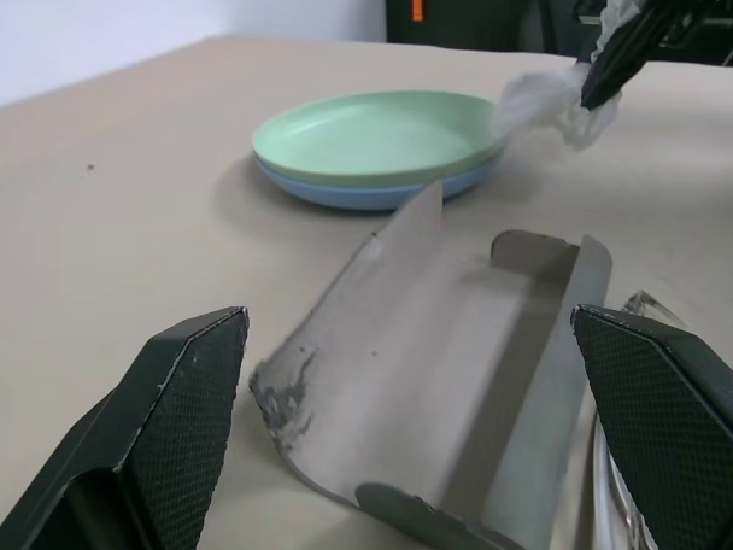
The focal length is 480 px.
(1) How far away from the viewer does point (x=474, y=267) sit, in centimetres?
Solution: Approximately 23.8 centimetres.
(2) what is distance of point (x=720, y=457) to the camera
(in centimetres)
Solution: 6.0 centimetres.
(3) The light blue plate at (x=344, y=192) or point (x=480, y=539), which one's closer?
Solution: That would be point (x=480, y=539).
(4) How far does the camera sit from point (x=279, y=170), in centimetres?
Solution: The depth is 29.2 centimetres.
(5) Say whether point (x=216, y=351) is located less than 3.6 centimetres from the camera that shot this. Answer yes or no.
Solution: no
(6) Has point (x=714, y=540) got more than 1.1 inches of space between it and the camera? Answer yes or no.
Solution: yes
